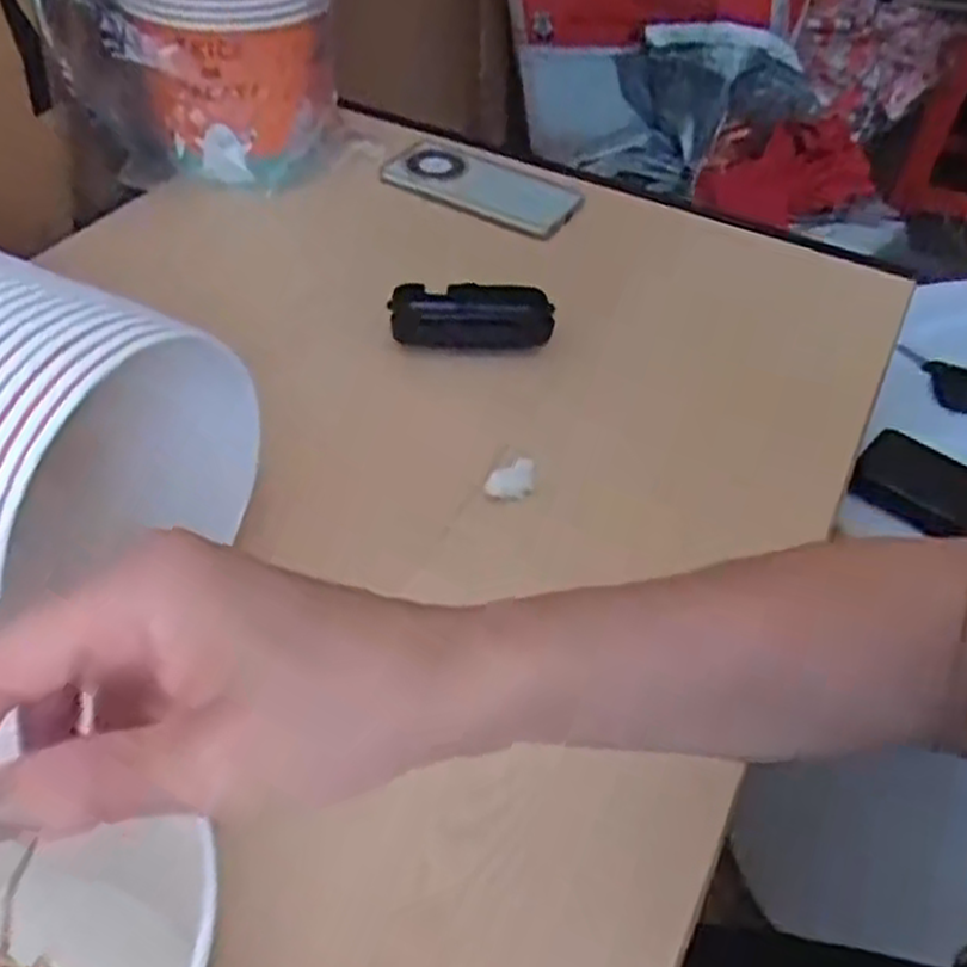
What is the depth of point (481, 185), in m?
0.800
